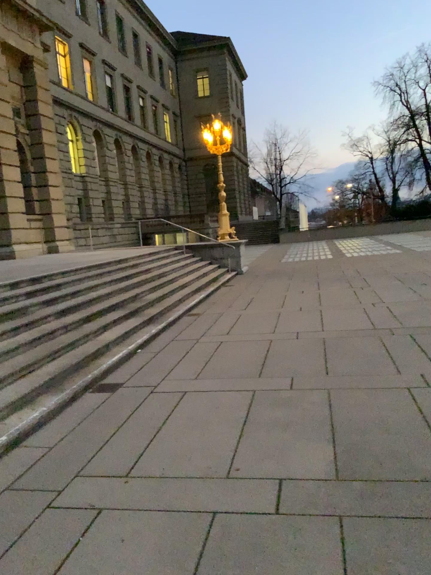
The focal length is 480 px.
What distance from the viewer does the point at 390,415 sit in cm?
397

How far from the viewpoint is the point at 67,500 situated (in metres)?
3.15

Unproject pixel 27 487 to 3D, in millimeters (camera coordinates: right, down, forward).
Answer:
(-1324, 1455, 3373)

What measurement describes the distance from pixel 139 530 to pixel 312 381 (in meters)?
2.61

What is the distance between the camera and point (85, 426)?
4332 millimetres

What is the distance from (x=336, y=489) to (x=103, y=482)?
5.20 feet

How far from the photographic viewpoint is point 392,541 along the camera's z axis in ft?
8.16

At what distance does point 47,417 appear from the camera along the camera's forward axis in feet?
14.9

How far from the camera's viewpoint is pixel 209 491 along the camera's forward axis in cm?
312

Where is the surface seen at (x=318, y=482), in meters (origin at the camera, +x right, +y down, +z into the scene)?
(0.68, 1.31, 3.10)

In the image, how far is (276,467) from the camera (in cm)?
335

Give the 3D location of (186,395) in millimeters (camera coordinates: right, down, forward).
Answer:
(-289, 1170, 4902)

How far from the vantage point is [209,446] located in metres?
3.74

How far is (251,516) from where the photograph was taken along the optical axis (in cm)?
281
